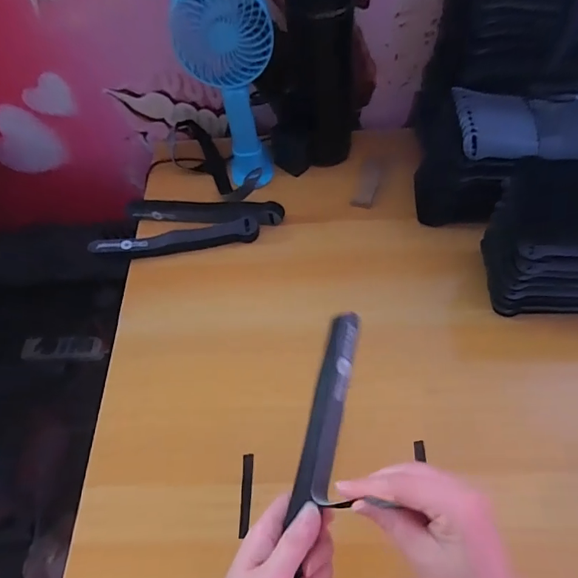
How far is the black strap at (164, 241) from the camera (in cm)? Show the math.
Opposite edges: (90, 253), (259, 227)
Actual span ≈ 20.7 cm
Apparent span = sqrt((259 - 90)^2 + (253 - 227)^2) = 171 px
Focal length ≈ 430 px
Depth = focal length * actual span / apparent span = 430 * 20.7 / 171 = 52.1 cm
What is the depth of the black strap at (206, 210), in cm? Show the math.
Opposite edges: (128, 211), (285, 213)
Actual span ≈ 19.7 cm
Apparent span = sqrt((285 - 128)^2 + (213 - 211)^2) = 157 px
Depth = focal length * actual span / apparent span = 430 * 19.7 / 157 = 54.0 cm
